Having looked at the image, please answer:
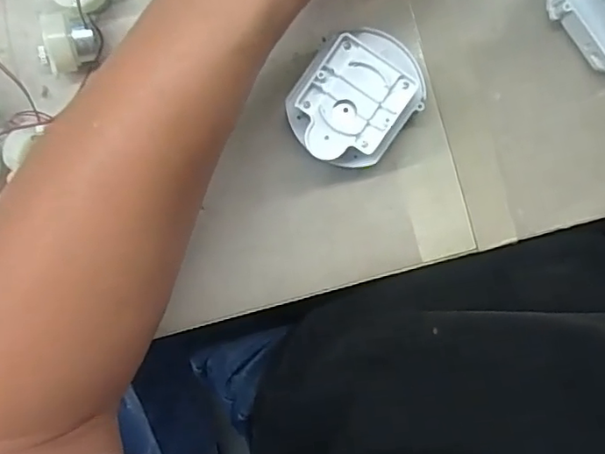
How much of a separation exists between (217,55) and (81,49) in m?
0.13

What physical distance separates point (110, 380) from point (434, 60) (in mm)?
232

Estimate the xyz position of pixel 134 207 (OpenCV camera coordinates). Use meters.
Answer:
(-0.066, -0.008, 0.219)

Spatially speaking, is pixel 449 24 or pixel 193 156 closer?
pixel 193 156

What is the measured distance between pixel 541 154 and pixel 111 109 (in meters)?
0.23

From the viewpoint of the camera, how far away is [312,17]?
305 millimetres

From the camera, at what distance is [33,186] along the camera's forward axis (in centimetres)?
21.6

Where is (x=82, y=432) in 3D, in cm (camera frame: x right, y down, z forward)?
(-9.4, 8.7, 24.2)

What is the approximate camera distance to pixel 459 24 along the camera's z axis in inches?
11.86

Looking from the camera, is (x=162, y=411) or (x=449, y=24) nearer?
(x=449, y=24)

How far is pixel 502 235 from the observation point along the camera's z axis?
1.041 feet

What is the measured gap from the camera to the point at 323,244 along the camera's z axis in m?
0.32

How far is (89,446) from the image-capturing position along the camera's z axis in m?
0.25

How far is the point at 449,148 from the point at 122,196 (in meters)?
0.18

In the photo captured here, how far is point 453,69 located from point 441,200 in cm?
7.2

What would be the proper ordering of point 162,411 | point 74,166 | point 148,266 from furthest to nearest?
point 162,411 → point 148,266 → point 74,166

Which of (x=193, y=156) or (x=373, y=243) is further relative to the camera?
(x=373, y=243)

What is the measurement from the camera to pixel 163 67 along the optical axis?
0.20 metres

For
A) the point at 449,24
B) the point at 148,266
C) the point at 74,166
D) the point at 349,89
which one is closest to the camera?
the point at 74,166

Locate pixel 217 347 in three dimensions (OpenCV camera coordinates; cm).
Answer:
(-7.6, 10.6, 50.3)

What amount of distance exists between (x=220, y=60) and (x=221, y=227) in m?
0.14

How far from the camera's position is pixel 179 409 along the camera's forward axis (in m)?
0.84

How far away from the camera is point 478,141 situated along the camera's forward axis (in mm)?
311
